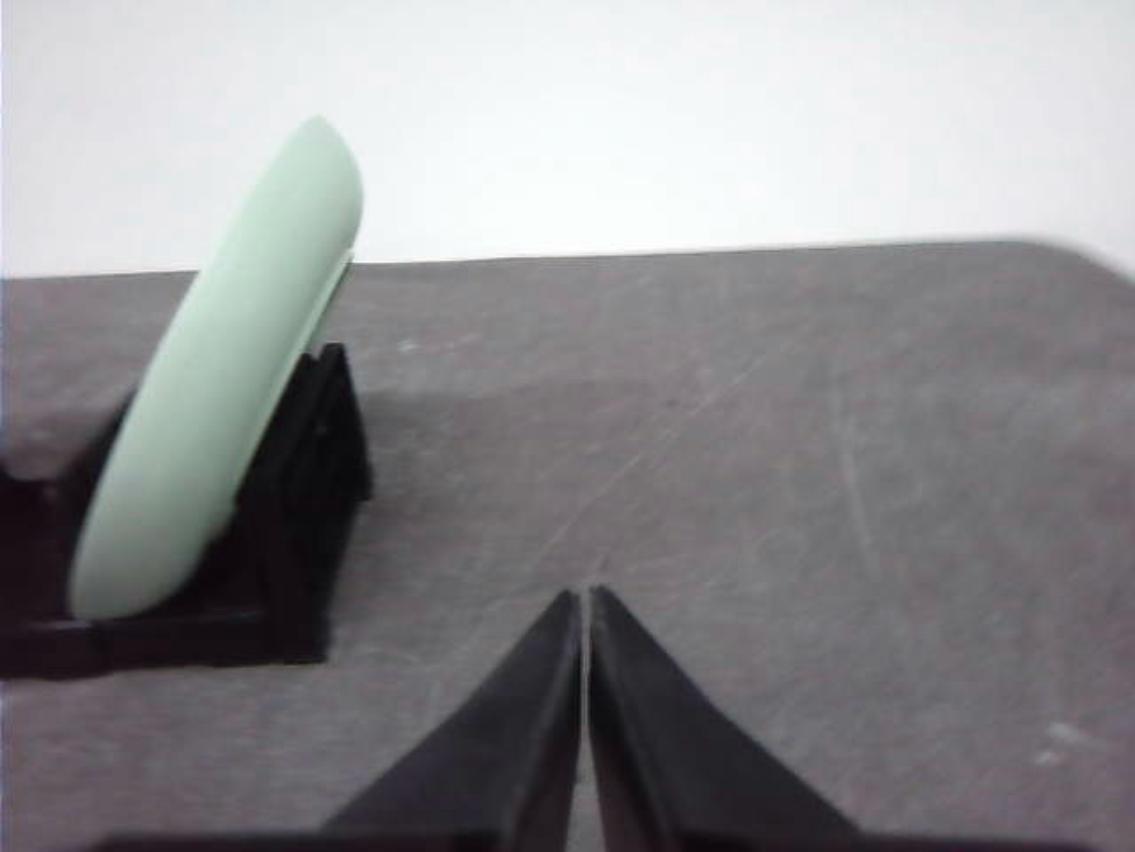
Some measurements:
longest dimension the white plate at (x=250, y=311)
=> 17.3 cm
What depth would a depth sensor at the camera report for the white plate at (x=250, y=311)?
=> 22.6 cm
